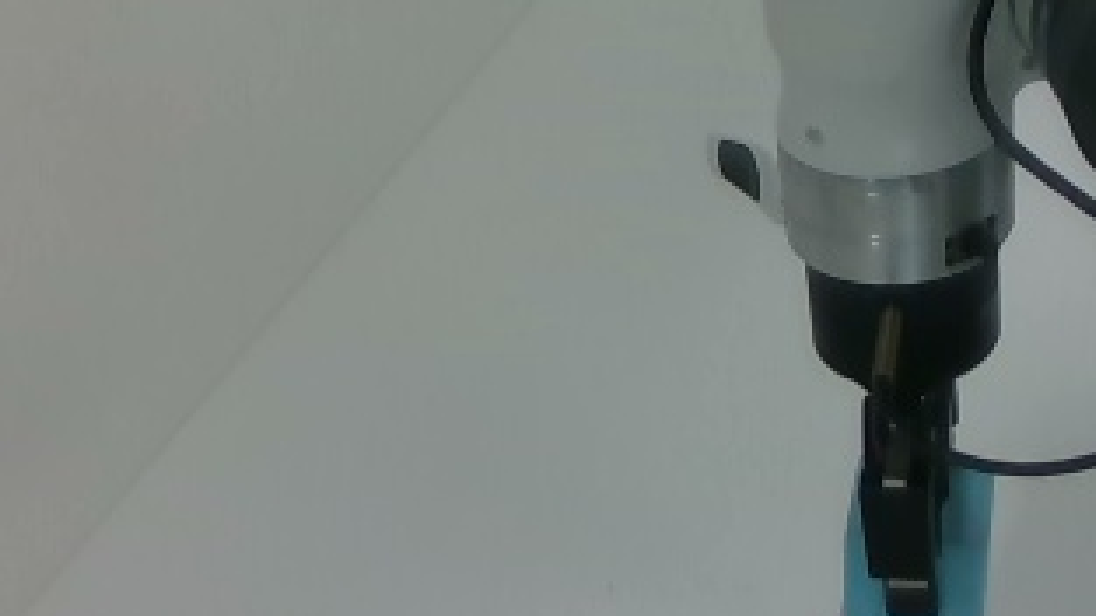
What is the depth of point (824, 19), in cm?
72.7
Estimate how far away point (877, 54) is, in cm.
72.8
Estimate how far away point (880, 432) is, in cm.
83.5
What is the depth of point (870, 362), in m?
0.820
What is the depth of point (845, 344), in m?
0.822
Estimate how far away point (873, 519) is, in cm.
82.9
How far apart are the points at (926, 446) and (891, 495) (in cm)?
3.0
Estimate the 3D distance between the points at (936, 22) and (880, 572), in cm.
23.7
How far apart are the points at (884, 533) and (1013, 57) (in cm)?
19.2
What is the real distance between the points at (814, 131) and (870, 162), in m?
0.024
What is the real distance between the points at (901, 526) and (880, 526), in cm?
0.8
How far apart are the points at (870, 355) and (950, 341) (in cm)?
3.1
